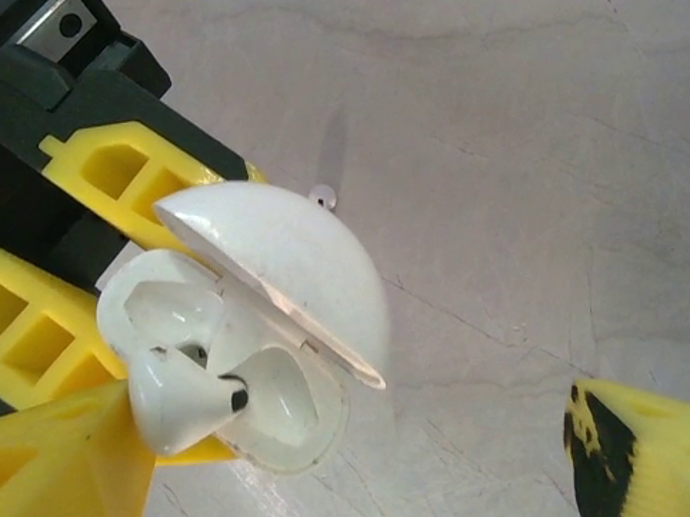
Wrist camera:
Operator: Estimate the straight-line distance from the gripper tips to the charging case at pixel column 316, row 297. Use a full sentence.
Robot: The charging case at pixel column 316, row 297 is located 0.9 in from the end effector's fingertips.
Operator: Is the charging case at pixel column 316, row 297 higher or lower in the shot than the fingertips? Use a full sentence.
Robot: In the shot, the charging case at pixel column 316, row 297 appears higher than the fingertips.
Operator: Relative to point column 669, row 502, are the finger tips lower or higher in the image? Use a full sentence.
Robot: The finger tips are higher in the image.
